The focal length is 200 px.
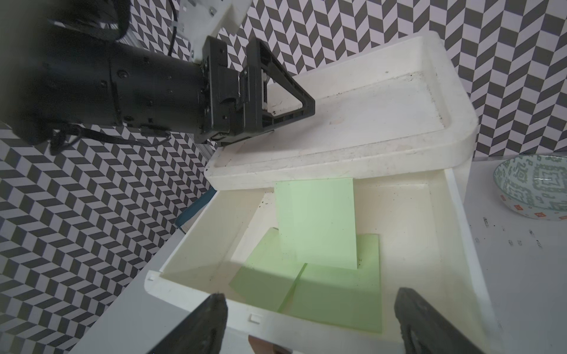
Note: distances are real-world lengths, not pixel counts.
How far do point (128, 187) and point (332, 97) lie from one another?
24.65 inches

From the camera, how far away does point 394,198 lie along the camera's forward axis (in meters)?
0.222

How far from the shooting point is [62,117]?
0.130 m

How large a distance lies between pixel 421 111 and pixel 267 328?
22.2 centimetres

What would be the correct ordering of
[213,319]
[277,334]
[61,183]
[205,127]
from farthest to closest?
[61,183]
[205,127]
[277,334]
[213,319]

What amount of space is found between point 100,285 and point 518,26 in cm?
102.2

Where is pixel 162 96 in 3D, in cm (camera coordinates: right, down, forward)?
(-10.0, -6.1, 15.1)

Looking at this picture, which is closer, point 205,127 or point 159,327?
point 205,127

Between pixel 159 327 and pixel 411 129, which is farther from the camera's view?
pixel 159 327

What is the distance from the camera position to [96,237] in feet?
1.703

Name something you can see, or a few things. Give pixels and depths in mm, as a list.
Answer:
- open drawer [171, 283]: 177 mm
- leaning sheet [315, 220]: 194 mm

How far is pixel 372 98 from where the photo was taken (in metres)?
0.255

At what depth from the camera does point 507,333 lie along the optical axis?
233 millimetres

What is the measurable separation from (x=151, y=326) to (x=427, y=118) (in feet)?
1.921

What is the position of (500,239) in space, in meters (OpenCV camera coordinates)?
(0.318, 0.082, 0.305)

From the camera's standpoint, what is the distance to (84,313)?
49.4cm

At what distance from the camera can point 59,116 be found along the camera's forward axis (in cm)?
12.9

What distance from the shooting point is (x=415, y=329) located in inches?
2.97
